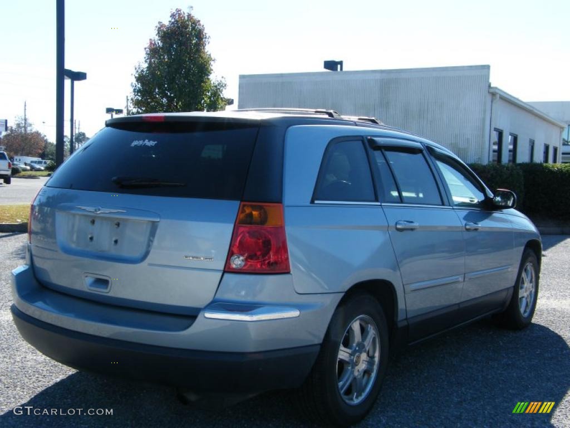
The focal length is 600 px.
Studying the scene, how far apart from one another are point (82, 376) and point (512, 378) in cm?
305

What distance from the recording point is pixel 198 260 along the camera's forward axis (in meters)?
2.87

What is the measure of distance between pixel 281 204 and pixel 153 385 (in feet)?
3.55

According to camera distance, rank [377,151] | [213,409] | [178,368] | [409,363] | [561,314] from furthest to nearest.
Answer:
[561,314] > [409,363] > [377,151] > [213,409] > [178,368]

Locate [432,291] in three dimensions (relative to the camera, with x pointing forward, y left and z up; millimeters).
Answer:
(4094, -1008, -530)

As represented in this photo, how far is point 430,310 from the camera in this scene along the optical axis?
4.12 metres

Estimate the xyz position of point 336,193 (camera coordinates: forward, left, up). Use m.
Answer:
(3.41, -0.29, 0.12)

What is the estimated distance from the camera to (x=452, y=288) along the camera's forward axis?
4332 millimetres

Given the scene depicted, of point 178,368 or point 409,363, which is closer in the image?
point 178,368

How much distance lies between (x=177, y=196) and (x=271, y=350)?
89 cm

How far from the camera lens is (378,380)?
11.9 feet

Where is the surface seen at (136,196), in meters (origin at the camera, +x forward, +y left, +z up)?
(3.09, 0.77, 0.09)

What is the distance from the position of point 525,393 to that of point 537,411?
0.27 metres

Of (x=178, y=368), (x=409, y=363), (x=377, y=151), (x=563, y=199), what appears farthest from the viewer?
(x=563, y=199)

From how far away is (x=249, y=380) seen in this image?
2.84 metres

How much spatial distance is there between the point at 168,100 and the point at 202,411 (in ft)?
47.7

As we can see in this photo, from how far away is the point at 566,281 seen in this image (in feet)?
26.8

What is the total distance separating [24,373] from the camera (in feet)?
13.3

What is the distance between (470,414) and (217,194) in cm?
212

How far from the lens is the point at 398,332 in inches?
150

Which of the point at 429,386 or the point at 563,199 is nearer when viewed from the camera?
the point at 429,386

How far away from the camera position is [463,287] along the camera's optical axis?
4484mm

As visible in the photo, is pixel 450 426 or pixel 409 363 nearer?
pixel 450 426
